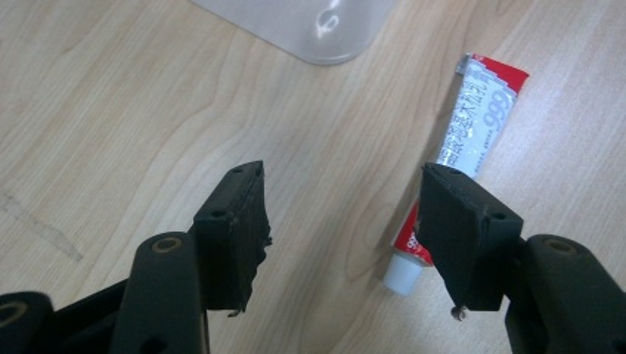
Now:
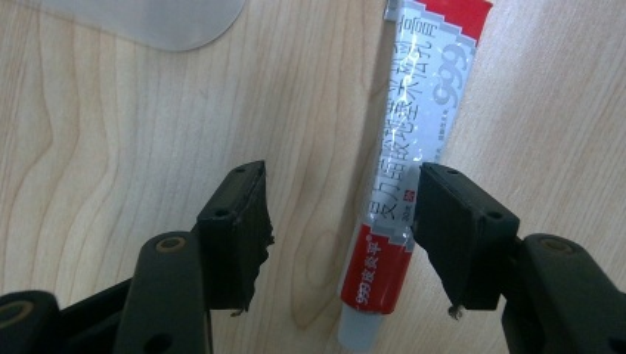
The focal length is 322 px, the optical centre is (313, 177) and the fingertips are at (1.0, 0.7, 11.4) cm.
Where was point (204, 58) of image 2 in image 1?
[331, 72]
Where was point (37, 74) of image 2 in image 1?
[220, 61]
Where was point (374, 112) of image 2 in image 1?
[439, 128]
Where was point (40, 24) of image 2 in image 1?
[235, 34]
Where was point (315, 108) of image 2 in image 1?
[398, 116]
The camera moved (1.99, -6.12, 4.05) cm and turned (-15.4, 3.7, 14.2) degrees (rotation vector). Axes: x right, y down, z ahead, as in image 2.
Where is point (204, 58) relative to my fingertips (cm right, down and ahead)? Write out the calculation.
Same point in image 1: (331, 72)
Lens distortion: small
Without the rotation = (331, 72) rotated by (15.4, -3.7, -14.2) degrees = (270, -34)
Shift in y = -34 − 58 = -92 px
Pixels from centre = -34 − 177 = -211 px
Depth = (focal length × move down − pixels from centre × move ahead) / shift = (322 × (-6.12) − (-211) × 4.05) / (-92) = (-1970.64 − (-854.55)) / (-92) = -1116.09 / (-92) = 12.1 cm
Right of the camera = (x − centre x) × depth / focal length = (204 − 313) × 12.1 / 322 = -4.1 cm
Down from the camera = (y − centre y) × depth / focal length = (58 − 177) × 12.1 / 322 = -4.5 cm
From the fingertips = (right, down, depth) − fingertips = (-4.1, -4.5, 12.1) − (1.0, 0.7, 11.4) = (-5.1, -5.2, 0.7) cm
Between the fingers? no
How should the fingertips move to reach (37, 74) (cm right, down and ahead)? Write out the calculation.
Same point in image 1: (220, 61)
Lens distortion: small
Without the rotation = (220, 61) rotated by (15.4, -3.7, -14.2) degrees = (140, -18)
Shift in x = 140 − 37 = 103 px
Pixels from centre = 140 − 313 = -173 px
Depth = (focal length × move right − pixels from centre × move ahead) / shift = (322 × 1.99 − (-173) × 4.05) / 103 = (640.78 − (-700.65)) / 103 = 1341.43 / 103 = 13.0 cm
Right of the camera ≈ -11.3 cm
Down from the camera ≈ -4.2 cm
From the fingertips = (right, down, depth) − fingertips = (-11.3, -4.2, 13.0) − (1.0, 0.7, 11.4) = (-12.3, -4.9, 1.6) cm
Between the fingers? no
